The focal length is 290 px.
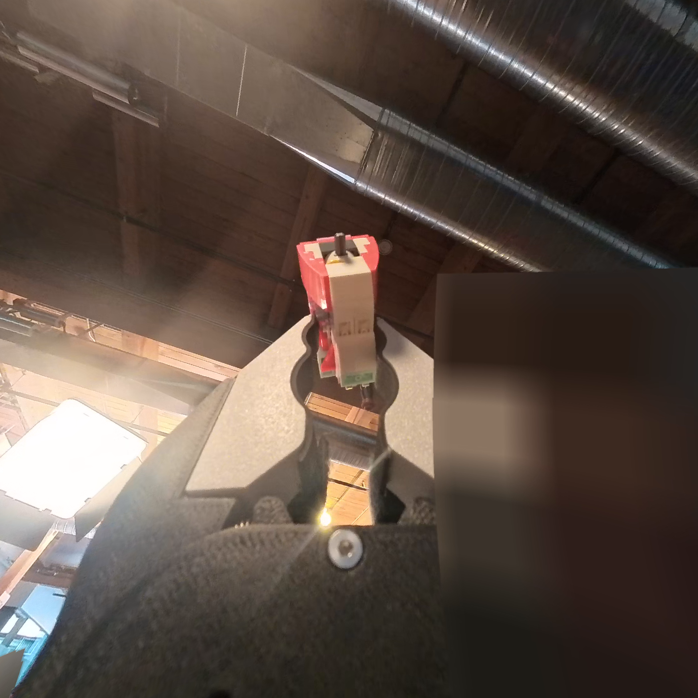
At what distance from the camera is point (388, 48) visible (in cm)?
171.4

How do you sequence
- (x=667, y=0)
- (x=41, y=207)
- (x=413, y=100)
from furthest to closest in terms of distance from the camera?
1. (x=41, y=207)
2. (x=413, y=100)
3. (x=667, y=0)

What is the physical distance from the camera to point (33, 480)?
2.279 feet

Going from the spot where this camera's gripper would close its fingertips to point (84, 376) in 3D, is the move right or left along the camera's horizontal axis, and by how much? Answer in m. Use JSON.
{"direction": "left", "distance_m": 2.213}

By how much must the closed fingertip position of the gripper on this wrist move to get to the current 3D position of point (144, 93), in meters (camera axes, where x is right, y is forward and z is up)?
(-1.181, 1.536, 1.459)

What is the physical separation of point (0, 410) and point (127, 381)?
263.0 centimetres

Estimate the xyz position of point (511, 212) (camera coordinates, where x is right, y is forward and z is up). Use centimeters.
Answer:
(96.0, 172.8, 80.8)

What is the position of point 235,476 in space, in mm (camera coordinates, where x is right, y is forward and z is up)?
(-25, 65, -28)

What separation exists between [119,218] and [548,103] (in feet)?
9.540

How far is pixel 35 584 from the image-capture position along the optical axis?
4359mm

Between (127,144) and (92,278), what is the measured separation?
1.187m

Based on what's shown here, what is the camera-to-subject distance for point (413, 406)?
84mm

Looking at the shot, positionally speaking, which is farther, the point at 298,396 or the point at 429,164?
the point at 429,164

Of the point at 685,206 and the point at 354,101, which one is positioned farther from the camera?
the point at 685,206

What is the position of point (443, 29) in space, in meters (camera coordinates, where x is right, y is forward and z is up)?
(0.423, 1.314, 1.434)

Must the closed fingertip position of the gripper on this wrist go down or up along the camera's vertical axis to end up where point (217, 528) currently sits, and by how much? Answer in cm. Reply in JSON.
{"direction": "down", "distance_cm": 5.0}

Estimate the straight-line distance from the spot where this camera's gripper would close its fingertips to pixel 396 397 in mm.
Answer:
72

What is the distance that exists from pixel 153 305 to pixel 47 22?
5.535ft

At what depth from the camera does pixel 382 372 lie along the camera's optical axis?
105mm

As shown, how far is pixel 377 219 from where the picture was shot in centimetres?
232.4

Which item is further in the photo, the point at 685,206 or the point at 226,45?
the point at 685,206

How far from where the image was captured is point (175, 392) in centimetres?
251.6

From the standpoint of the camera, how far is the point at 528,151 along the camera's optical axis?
6.007ft

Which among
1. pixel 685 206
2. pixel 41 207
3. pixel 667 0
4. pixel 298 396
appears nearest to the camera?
pixel 298 396

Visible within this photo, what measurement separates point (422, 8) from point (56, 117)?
2498mm

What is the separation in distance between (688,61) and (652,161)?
42.5 cm

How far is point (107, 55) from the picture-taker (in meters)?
1.433
